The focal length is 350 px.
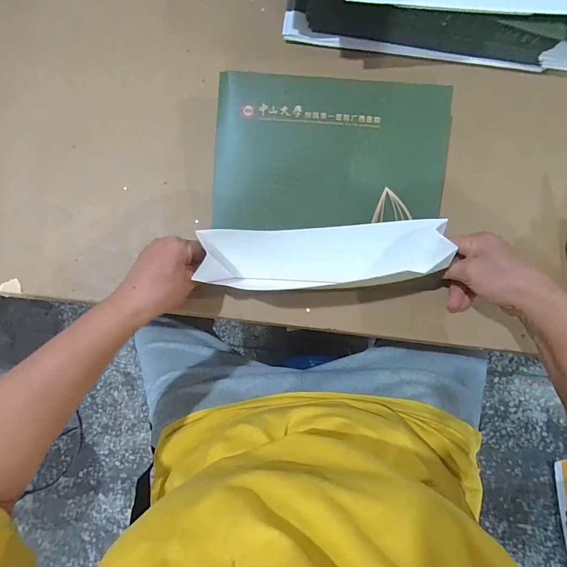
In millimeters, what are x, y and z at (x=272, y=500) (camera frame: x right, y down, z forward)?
(-7, 137, 214)

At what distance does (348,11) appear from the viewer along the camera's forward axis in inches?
16.66

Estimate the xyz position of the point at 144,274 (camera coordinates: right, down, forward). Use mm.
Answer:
(-136, -9, 332)

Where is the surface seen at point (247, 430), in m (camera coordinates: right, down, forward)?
(-0.038, 0.154, 0.356)

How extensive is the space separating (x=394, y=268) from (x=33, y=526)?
131.4 cm

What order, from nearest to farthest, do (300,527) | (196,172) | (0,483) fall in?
1. (300,527)
2. (0,483)
3. (196,172)

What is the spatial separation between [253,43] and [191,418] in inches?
19.63

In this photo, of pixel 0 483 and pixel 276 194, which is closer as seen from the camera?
pixel 0 483

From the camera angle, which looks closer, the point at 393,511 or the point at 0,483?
the point at 393,511

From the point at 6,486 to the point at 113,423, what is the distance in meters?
0.903

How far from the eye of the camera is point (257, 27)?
0.456m

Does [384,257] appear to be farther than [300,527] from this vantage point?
Yes

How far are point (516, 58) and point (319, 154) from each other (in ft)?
0.897

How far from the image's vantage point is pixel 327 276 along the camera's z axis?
0.413m

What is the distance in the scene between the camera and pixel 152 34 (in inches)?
17.88

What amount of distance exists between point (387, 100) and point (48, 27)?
44.9 cm

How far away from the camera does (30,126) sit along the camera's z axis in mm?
426

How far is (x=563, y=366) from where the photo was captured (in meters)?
0.306

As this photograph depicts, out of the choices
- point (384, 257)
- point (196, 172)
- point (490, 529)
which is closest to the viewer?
point (384, 257)

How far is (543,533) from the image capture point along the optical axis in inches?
41.41

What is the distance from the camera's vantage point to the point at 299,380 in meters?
0.493

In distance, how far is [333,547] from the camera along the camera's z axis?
189mm

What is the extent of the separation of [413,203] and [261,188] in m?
0.180
